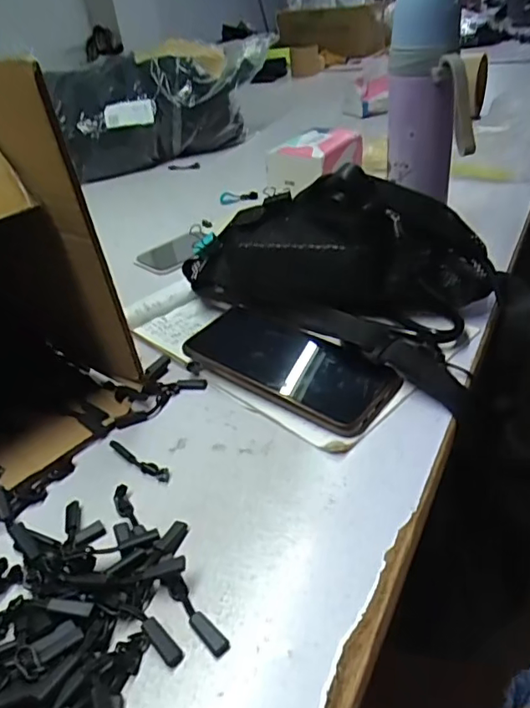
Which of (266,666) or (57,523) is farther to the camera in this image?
(57,523)

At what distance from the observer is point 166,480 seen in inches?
14.32

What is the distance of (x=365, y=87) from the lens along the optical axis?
3.482ft

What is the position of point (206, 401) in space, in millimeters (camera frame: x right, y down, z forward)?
(-46, 37, 428)

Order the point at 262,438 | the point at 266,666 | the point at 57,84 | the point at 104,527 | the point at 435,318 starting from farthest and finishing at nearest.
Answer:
the point at 57,84, the point at 435,318, the point at 262,438, the point at 104,527, the point at 266,666

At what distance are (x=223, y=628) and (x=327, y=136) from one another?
67.0 cm

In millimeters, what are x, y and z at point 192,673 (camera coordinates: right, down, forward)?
(-35, 153, 262)

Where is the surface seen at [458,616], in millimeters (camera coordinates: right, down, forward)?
(231, 313, 650)

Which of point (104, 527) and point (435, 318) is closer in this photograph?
point (104, 527)

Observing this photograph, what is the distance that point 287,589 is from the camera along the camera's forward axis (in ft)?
0.950

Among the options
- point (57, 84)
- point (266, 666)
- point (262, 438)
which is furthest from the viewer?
point (57, 84)

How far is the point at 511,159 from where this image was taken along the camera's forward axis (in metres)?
0.732

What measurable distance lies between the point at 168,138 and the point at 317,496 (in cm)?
81.3

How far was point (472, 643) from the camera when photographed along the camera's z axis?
2.133ft

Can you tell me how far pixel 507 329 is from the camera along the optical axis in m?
0.434

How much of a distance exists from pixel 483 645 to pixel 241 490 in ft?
1.587

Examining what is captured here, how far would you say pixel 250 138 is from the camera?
3.562 ft

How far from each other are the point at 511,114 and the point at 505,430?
461 millimetres

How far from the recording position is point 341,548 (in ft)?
1.009

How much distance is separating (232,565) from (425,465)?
137mm

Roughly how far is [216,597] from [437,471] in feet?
0.512

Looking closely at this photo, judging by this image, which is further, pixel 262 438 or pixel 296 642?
pixel 262 438

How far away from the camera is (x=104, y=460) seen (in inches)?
15.08
